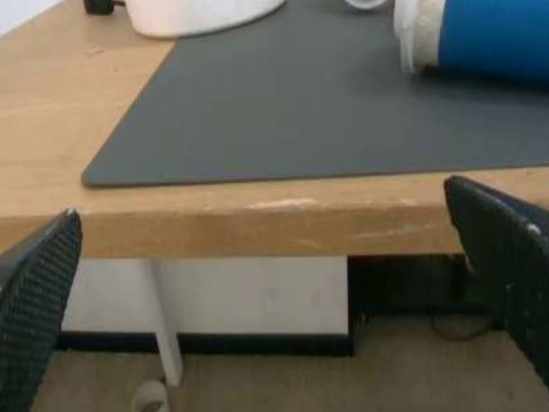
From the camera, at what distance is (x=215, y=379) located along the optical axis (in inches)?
44.23

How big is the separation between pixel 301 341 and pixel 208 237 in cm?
97.0

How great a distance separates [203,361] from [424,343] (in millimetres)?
560

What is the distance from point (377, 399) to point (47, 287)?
1065 mm

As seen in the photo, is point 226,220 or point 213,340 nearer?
point 226,220

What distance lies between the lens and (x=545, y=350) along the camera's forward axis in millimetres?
92

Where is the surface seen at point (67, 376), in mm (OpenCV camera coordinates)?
(-560, 347, 1156)

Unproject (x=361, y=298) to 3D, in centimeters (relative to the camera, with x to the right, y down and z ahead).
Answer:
(23.0, 18.5, 123.7)

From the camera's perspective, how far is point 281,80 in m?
0.331

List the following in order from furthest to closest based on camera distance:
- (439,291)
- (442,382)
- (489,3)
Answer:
1. (439,291)
2. (442,382)
3. (489,3)

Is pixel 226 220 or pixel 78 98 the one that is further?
pixel 78 98

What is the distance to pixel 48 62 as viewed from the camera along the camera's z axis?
46.0 cm

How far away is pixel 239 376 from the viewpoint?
1129 mm

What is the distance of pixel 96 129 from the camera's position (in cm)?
30.9

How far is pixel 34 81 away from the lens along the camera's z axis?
41.5cm

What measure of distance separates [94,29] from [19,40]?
0.113 metres

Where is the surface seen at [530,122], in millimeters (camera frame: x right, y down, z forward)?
(132, -33, 244)

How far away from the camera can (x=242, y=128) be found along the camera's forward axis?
0.909 ft

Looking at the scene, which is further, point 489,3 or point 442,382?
point 442,382

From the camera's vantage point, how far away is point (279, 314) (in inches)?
44.83

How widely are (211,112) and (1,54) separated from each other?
1.246 feet

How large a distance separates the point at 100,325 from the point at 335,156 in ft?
3.759

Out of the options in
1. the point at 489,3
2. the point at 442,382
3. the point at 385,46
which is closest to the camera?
the point at 489,3
